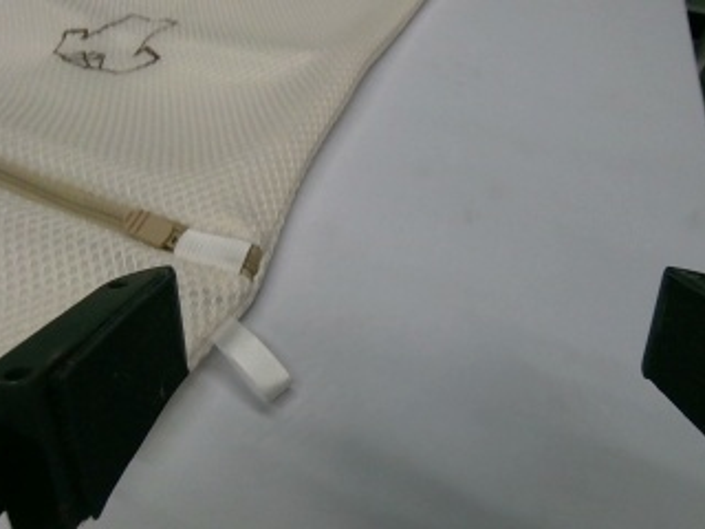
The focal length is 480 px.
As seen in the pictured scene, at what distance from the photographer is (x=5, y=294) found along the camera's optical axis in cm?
16.0

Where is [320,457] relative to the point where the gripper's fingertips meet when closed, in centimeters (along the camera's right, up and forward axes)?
(-2.2, -4.8, 2.3)

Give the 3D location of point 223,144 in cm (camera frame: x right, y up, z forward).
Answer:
(-5.7, 5.3, 21.5)

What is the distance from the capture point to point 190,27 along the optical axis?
0.273m

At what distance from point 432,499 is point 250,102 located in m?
0.191

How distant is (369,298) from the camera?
6.62 inches

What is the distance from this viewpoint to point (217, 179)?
20.1cm

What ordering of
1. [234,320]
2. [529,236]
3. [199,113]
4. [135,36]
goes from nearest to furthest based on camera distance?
[234,320] < [529,236] < [199,113] < [135,36]

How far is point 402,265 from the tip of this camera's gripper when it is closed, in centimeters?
6.6

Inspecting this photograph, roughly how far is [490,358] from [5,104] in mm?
241

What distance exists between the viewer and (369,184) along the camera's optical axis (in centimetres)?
20.3

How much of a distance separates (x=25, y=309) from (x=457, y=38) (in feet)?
0.839

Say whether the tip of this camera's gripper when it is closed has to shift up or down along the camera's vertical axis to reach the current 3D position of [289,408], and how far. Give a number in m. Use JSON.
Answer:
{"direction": "down", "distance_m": 0.037}

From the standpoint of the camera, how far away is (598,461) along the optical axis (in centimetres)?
13.5

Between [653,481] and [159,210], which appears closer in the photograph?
[653,481]

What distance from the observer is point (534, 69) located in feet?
0.863

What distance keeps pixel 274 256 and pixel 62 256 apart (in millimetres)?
72

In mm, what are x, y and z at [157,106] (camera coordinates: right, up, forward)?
(-92, 75, 230)

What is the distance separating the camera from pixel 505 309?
166 mm

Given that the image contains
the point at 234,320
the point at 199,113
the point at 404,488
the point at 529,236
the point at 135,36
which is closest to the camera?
the point at 404,488

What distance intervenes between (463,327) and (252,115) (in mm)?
141

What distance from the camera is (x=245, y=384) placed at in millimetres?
148

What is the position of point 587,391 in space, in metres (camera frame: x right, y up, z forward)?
(0.074, -0.040, 0.148)

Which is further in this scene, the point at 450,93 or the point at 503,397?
the point at 450,93

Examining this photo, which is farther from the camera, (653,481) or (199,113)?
(199,113)

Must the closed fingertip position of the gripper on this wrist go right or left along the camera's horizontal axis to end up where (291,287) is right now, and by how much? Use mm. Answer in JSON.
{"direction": "left", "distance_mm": 34}

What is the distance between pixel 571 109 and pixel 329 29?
144 mm
